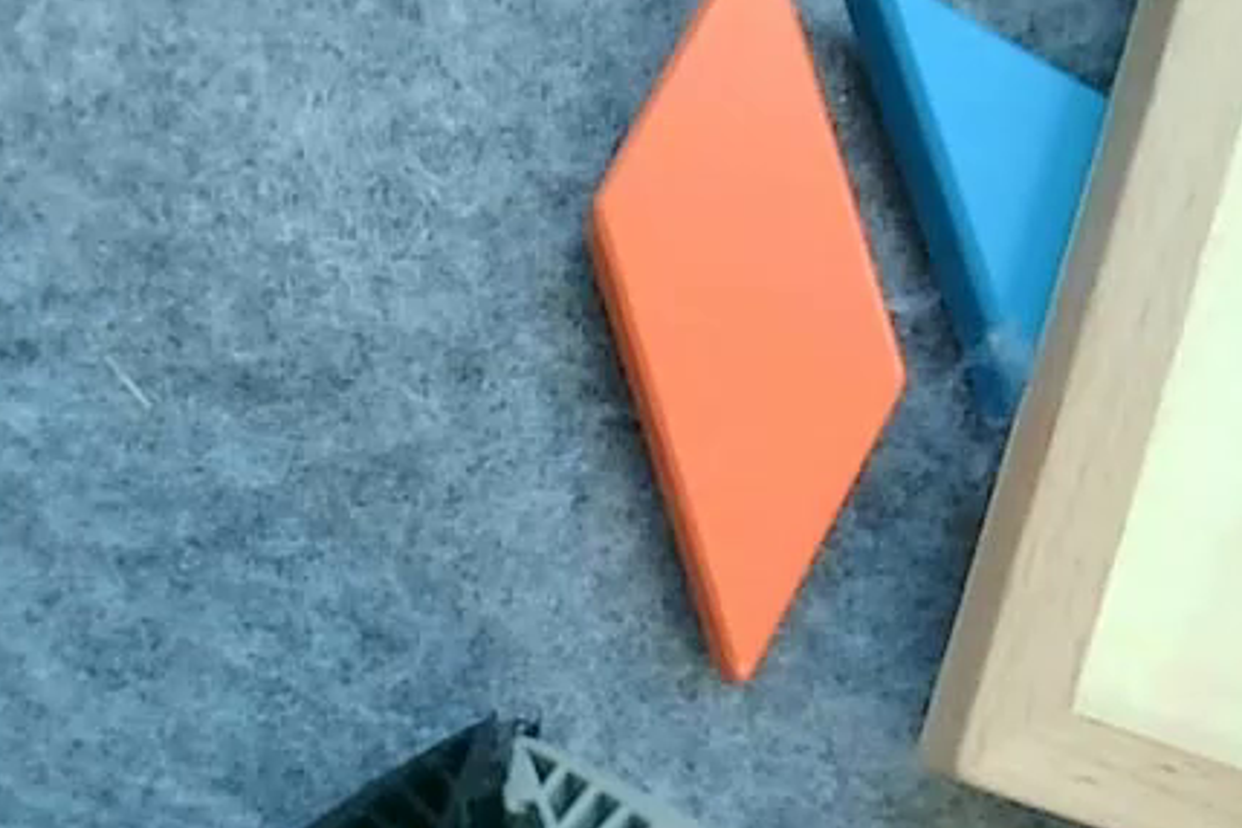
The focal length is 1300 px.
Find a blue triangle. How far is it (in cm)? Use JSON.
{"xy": [979, 143], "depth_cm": 13.0}
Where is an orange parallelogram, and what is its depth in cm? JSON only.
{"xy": [748, 322], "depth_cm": 12.6}
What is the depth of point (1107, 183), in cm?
12.5
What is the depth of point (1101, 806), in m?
0.121
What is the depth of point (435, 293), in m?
0.131
